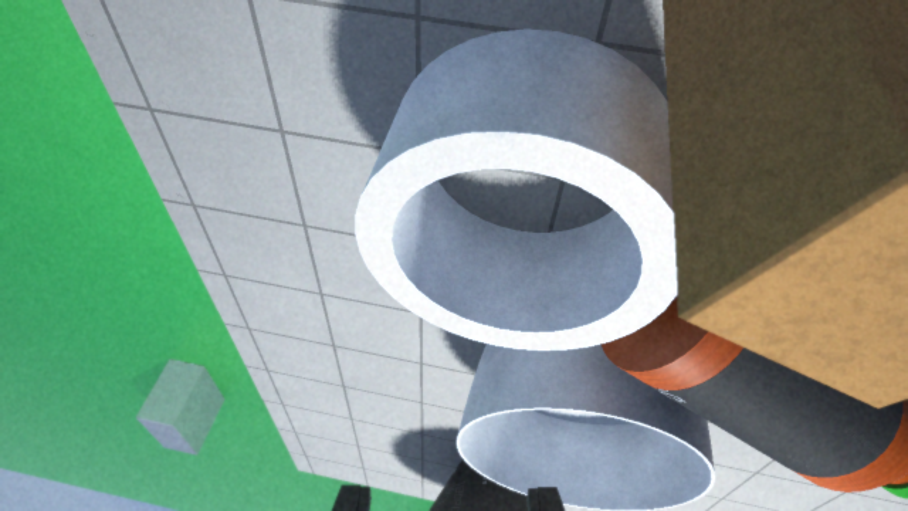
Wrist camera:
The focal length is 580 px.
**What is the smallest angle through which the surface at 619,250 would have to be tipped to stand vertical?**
0°

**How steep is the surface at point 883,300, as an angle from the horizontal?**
0°

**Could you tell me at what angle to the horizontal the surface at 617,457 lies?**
84°

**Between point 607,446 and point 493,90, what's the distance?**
10.0 in

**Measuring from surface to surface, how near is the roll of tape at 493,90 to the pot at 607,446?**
1.5 in

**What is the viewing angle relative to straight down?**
52°

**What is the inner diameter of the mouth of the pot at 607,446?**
4.6 in

